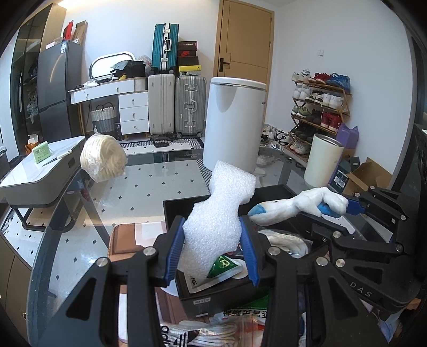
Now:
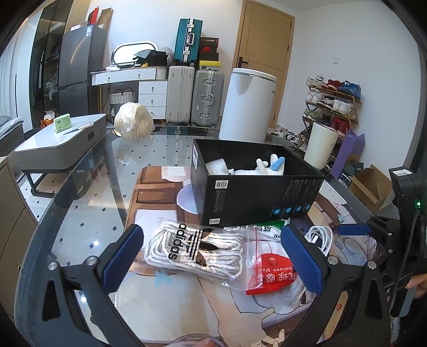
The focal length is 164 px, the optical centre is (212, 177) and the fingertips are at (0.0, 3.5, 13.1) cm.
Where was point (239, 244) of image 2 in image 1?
[231, 342]
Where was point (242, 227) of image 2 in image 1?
[237, 313]
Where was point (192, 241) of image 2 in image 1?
[178, 345]
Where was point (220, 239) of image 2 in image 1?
[207, 342]
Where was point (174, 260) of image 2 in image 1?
out of view
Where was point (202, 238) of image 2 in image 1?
[189, 341]
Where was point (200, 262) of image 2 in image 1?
out of view
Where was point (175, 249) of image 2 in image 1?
out of view
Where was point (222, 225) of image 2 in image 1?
[212, 312]
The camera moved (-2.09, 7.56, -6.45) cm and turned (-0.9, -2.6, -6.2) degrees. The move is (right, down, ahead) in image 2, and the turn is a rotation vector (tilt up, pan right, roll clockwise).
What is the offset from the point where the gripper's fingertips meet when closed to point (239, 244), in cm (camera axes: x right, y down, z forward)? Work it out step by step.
Match in image 1: (231, 342)
Lens distortion: too large to triangulate
Estimated depth ~ 15.2 cm
Right of the camera ~ 2.6 cm
Down from the camera ~ 6.7 cm
From the fingertips = (right, down, depth) - fingertips = (2.6, 6.7, 15.2) - (0.0, 3.5, 13.1) = (2.6, 3.2, 2.1) cm
Would closing now pinch that exact spot? no
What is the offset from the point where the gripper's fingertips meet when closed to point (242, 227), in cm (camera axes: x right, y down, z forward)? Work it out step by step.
Match in image 1: (237, 313)
Lens distortion: too large to triangulate
Estimated depth ~ 18.8 cm
Right of the camera ~ 3.6 cm
Down from the camera ~ 5.9 cm
From the fingertips = (right, down, depth) - fingertips = (3.6, 5.9, 18.8) - (0.0, 3.5, 13.1) = (3.6, 2.4, 5.7) cm
Would closing now pinch that exact spot? no
